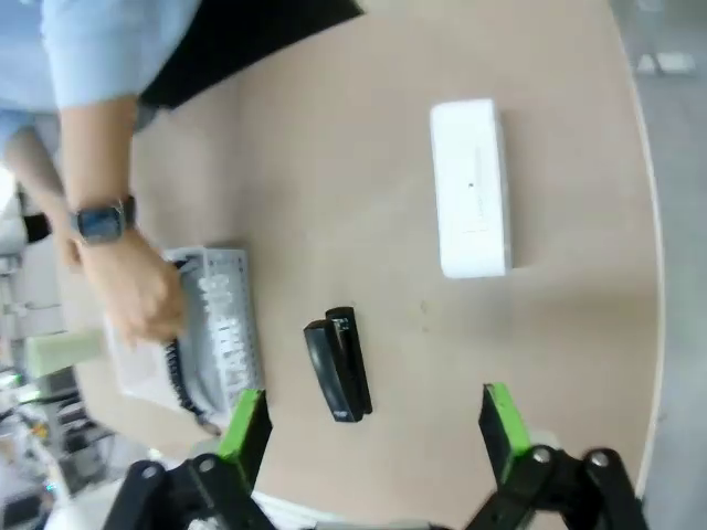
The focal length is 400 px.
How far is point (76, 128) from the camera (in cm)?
28.2
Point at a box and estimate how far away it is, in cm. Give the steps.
Location: (472, 204)
Endpoints: (435, 191), (506, 186)
Apparent size = √((506 - 435)² + (191 - 186)²) = 71 px
Physical size ≈ 5.3 cm
Distance from the camera = focal length × physical size / apparent size = 400 × 5.3 / 71 = 29.9 cm
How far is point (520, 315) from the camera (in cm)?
33.3
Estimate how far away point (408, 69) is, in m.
0.358
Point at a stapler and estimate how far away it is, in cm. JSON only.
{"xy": [339, 364], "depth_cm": 38.7}
